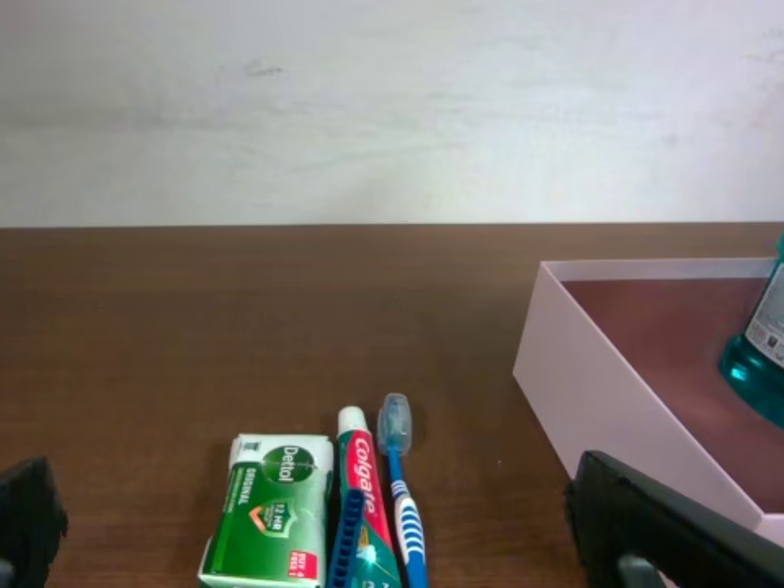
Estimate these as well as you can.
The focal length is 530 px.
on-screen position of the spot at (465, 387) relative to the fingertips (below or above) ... above
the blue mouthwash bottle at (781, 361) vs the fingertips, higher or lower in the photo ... higher
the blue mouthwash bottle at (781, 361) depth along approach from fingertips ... 20.7 centimetres
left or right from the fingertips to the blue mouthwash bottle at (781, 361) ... right
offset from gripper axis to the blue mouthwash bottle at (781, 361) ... 28.9 centimetres right, 11.0 centimetres down
